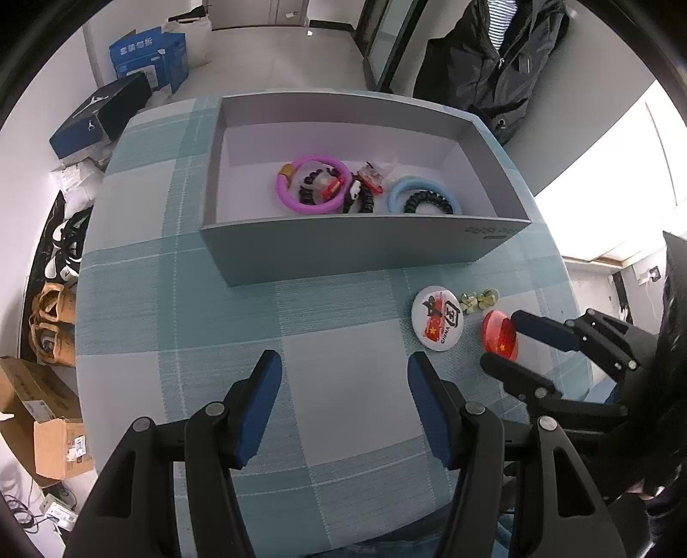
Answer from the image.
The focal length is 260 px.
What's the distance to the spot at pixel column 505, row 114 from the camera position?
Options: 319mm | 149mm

319mm

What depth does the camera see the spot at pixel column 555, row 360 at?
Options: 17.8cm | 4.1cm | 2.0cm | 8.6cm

17.8cm

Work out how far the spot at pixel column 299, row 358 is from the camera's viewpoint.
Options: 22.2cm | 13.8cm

13.8cm

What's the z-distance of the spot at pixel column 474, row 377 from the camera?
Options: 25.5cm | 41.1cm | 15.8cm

15.8cm

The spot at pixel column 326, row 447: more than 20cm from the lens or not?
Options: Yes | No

No

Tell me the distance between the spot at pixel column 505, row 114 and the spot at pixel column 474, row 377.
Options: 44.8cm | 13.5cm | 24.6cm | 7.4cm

44.8cm

